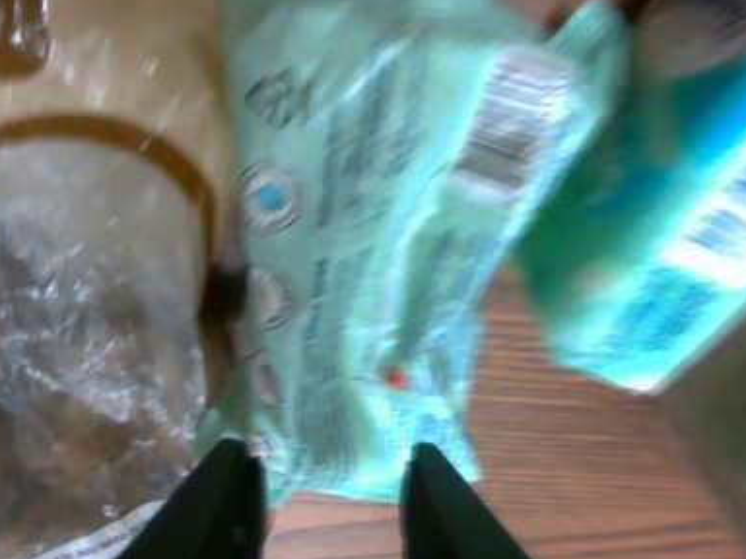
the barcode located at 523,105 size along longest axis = 24 millimeters
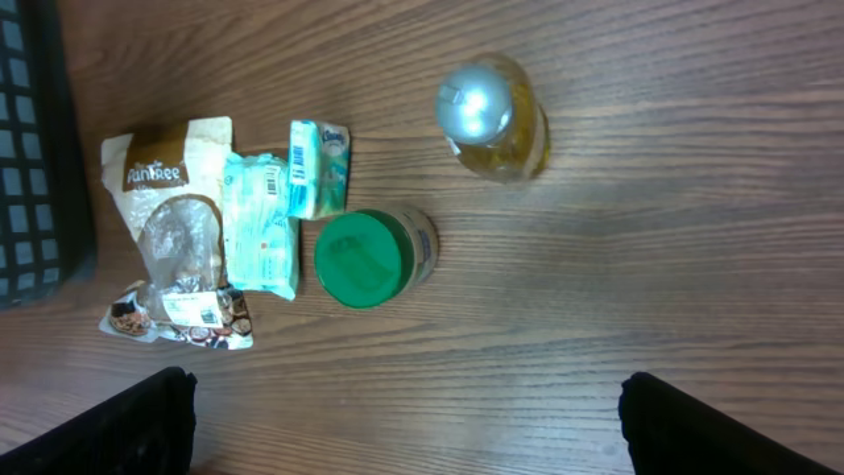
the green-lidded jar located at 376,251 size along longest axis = 95 millimeters
